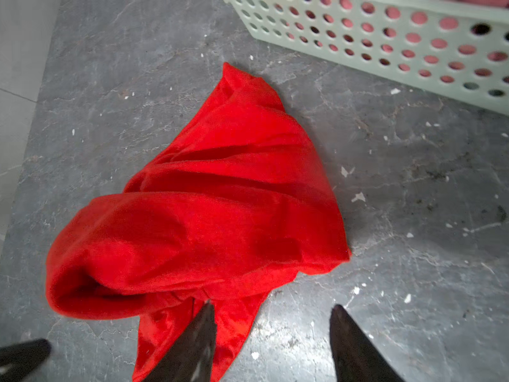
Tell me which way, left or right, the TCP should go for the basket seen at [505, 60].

Right.

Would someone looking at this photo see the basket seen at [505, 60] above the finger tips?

Yes.

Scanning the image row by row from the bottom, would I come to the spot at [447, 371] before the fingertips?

Yes.

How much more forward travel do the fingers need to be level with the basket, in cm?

7.0 centimetres.

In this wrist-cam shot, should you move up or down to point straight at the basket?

Up.

